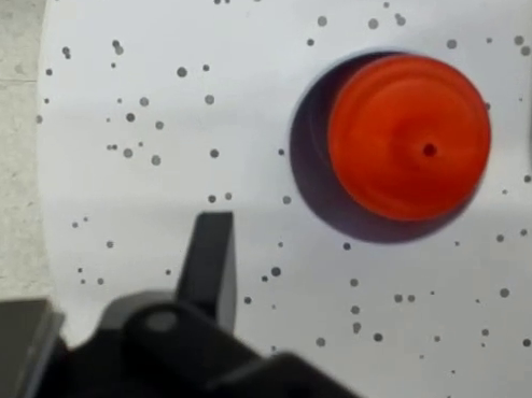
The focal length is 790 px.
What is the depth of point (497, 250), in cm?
25.5
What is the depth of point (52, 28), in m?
0.249
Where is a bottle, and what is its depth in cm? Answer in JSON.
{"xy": [408, 138], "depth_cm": 15.5}
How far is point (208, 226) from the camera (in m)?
0.145
